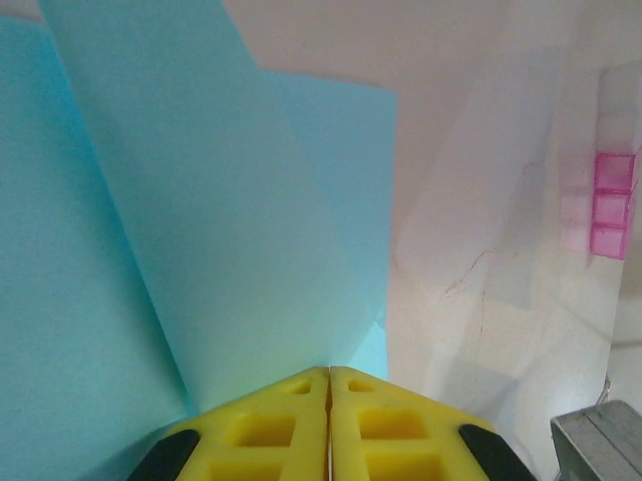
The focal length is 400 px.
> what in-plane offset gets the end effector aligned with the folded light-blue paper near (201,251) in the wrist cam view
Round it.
2 cm left, then 4 cm up.
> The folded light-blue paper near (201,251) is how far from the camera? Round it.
7 cm.
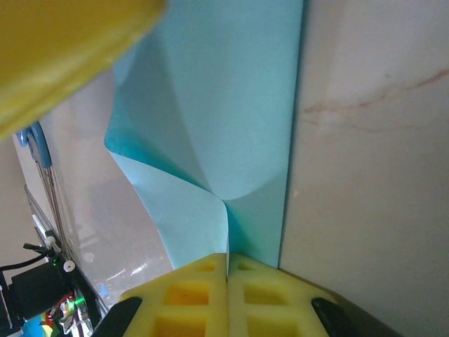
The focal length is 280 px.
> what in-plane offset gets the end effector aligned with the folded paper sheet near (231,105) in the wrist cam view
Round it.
0 cm right, then 5 cm up.
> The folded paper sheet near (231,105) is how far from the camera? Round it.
8 cm.
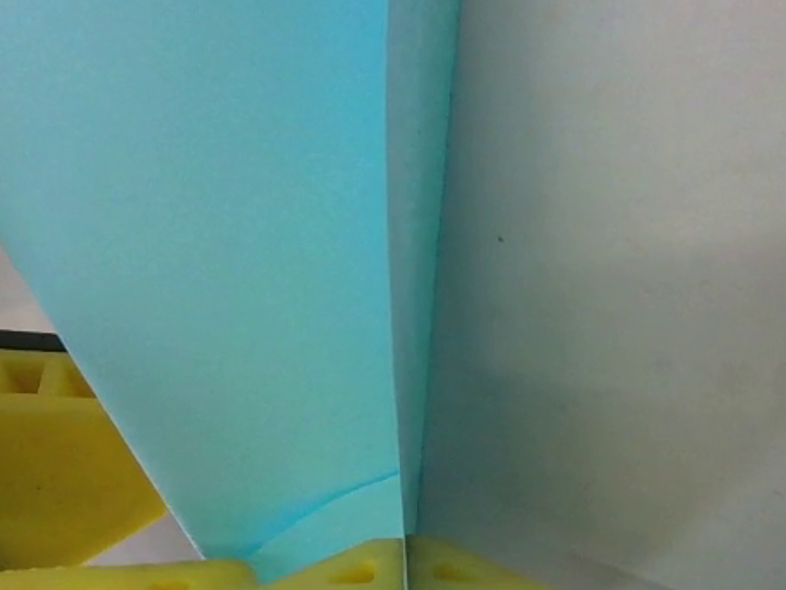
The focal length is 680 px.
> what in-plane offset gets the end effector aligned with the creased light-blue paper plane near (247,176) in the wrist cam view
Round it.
2 cm left, then 5 cm up.
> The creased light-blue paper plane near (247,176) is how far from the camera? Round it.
10 cm.
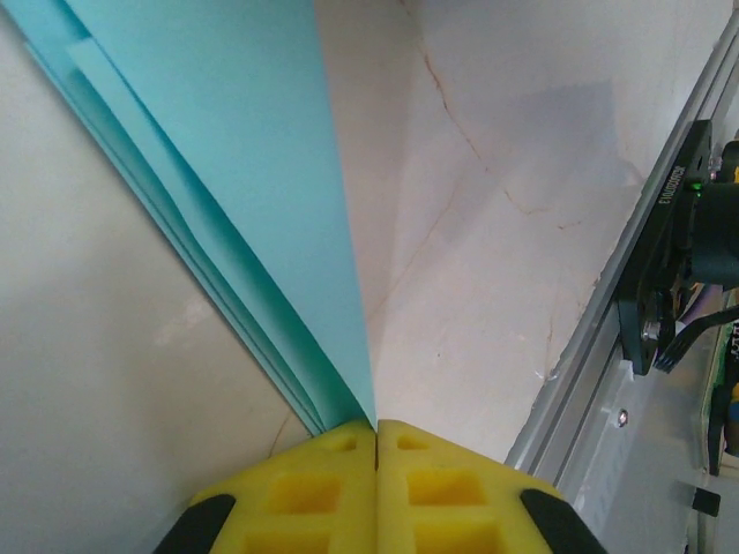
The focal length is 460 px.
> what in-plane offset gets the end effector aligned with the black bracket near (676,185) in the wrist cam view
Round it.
19 cm right, then 0 cm up.
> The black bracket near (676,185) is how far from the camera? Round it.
28 cm.
